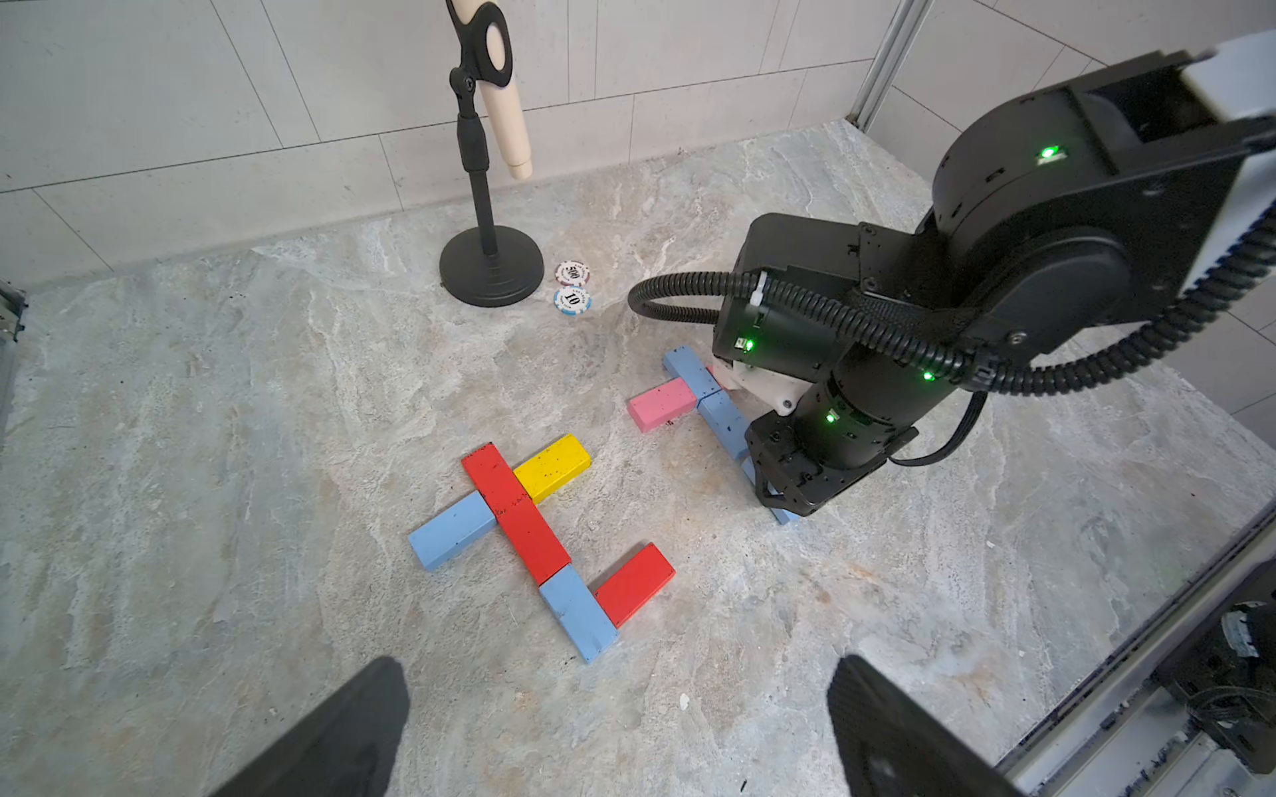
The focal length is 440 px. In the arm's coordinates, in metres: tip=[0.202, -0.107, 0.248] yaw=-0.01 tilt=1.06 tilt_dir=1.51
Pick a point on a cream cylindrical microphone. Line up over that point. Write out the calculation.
Cream cylindrical microphone: at (502, 103)
Going straight down, the gripper lands at: (586, 715)
Error right in the image ≈ -0.097 m
Error up in the image ≈ 0.428 m
Image right, in the arm's axes = (cos(yaw), sin(yaw)) = (cos(-0.01), sin(-0.01)) = (1.000, -0.010)
Image up, in the arm's axes = (-sin(yaw), cos(yaw)) = (0.010, 1.000)
Move = error right × image right + error up × image up = -0.097 × (1.000, -0.010) + 0.428 × (0.010, 1.000) = (-0.093, 0.429) m
Goal = tip + move = (0.202, -0.107) + (-0.093, 0.429) = (0.109, 0.322) m
Length of the move = √((-0.093)² + 0.429²) = 0.439 m
Lined up already (within 0.02 m)? 0.439 ≥ 0.02, so no
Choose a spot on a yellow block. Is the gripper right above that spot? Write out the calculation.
Yellow block: at (560, 463)
Going straight down, the gripper lands at: (586, 715)
Error right in the image ≈ -0.030 m
Error up in the image ≈ 0.170 m
Image right, in the arm's axes = (cos(yaw), sin(yaw)) = (cos(-0.01), sin(-0.01)) = (1.000, -0.010)
Image up, in the arm's axes = (-sin(yaw), cos(yaw)) = (0.010, 1.000)
Move = error right × image right + error up × image up = -0.030 × (1.000, -0.010) + 0.170 × (0.010, 1.000) = (-0.028, 0.170) m
Goal = tip + move = (0.202, -0.107) + (-0.028, 0.170) = (0.174, 0.063) m
Length of the move = √((-0.028)² + 0.170²) = 0.172 m
Lined up (within 0.02 m)? 0.172 ≥ 0.02, so no
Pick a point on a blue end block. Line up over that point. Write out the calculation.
Blue end block: at (573, 604)
Going straight down, the gripper lands at: (586, 715)
Error right in the image ≈ -0.012 m
Error up in the image ≈ 0.063 m
Image right, in the arm's axes = (cos(yaw), sin(yaw)) = (cos(-0.01), sin(-0.01)) = (1.000, -0.010)
Image up, in the arm's axes = (-sin(yaw), cos(yaw)) = (0.010, 1.000)
Move = error right × image right + error up × image up = -0.012 × (1.000, -0.010) + 0.063 × (0.010, 1.000) = (-0.011, 0.063) m
Goal = tip + move = (0.202, -0.107) + (-0.011, 0.063) = (0.191, -0.044) m
Length of the move = √((-0.011)² + 0.063²) = 0.064 m
Lined up already (within 0.02 m)? 0.064 ≥ 0.02, so no
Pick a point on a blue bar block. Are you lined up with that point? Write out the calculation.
Blue bar block: at (724, 419)
Going straight down, the gripper lands at: (586, 715)
Error right in the image ≈ 0.120 m
Error up in the image ≈ 0.220 m
Image right, in the arm's axes = (cos(yaw), sin(yaw)) = (cos(-0.01), sin(-0.01)) = (1.000, -0.010)
Image up, in the arm's axes = (-sin(yaw), cos(yaw)) = (0.010, 1.000)
Move = error right × image right + error up × image up = 0.120 × (1.000, -0.010) + 0.220 × (0.010, 1.000) = (0.122, 0.219) m
Goal = tip + move = (0.202, -0.107) + (0.122, 0.219) = (0.324, 0.112) m
Length of the move = √(0.122² + 0.219²) = 0.251 m
Lined up (within 0.02 m)? 0.251 ≥ 0.02, so no
